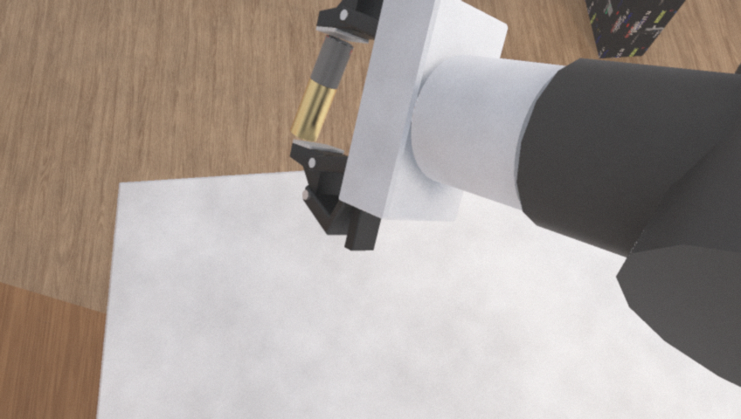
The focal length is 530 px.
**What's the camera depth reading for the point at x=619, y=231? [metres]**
0.140 meters

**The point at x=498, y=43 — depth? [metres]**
0.210 meters

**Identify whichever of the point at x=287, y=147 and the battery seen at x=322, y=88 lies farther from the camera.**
the point at x=287, y=147

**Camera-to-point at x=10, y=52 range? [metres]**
1.344 meters

